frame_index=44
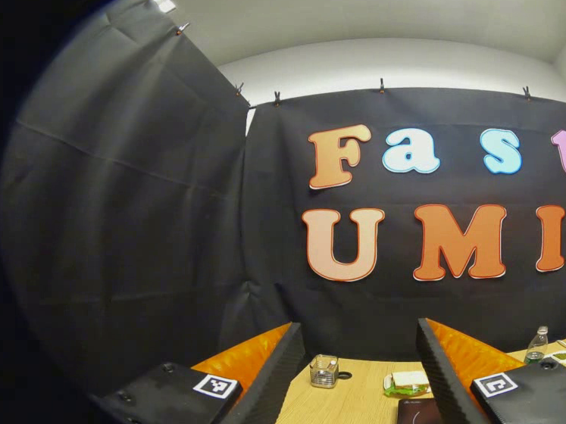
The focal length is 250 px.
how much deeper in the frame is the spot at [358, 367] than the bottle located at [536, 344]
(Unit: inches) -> Approximately 15.1 inches
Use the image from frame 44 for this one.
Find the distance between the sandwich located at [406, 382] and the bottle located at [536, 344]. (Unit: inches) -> Approximately 14.9 inches
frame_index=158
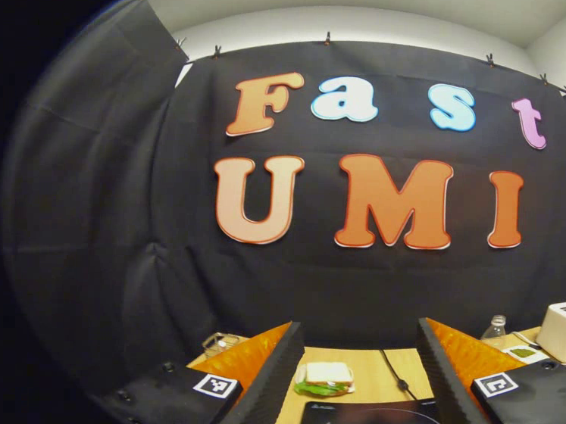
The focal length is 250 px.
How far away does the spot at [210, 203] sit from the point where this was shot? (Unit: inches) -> Approximately 32.4 inches
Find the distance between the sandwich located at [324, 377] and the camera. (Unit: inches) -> Approximately 15.9 inches
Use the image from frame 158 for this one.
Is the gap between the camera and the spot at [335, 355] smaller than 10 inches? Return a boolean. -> False
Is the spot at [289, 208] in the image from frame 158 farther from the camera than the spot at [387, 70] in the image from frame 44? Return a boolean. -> False
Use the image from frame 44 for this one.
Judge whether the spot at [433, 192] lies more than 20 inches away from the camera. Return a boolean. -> True
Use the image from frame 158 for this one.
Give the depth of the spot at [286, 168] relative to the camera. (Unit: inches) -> Approximately 29.6 inches
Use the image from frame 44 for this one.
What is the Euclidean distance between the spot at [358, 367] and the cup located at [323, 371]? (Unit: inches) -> Approximately 7.0 inches
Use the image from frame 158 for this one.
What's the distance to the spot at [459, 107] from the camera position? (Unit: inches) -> Approximately 23.9 inches
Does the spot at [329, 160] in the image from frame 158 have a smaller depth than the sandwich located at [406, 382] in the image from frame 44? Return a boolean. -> False
